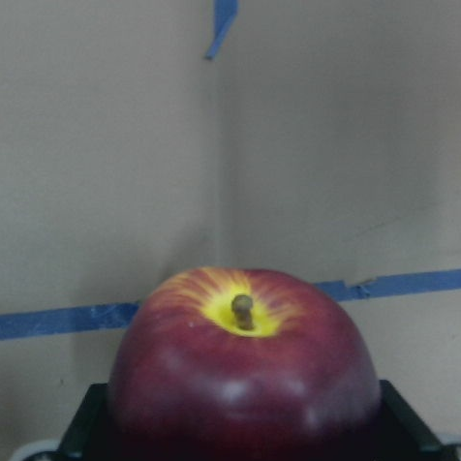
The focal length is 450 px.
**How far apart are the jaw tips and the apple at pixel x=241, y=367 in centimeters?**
3.6 centimetres

